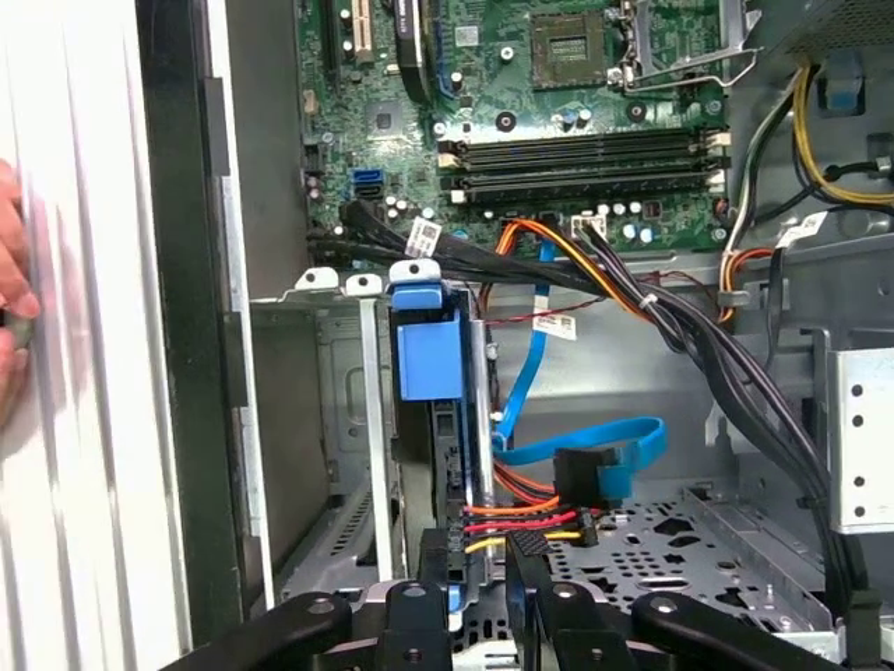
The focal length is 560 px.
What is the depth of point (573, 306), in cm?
28.4
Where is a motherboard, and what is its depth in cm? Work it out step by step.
Location: (467, 115)
Endpoints: (303, 126), (725, 126)
Span in pixels = 725 - 303 = 422 px
Real span ≈ 24.5 cm
Distance = focal length × real span / span in pixels = 560 × 24.5 / 422 = 32.5 cm
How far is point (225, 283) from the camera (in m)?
0.183
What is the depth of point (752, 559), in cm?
24.5
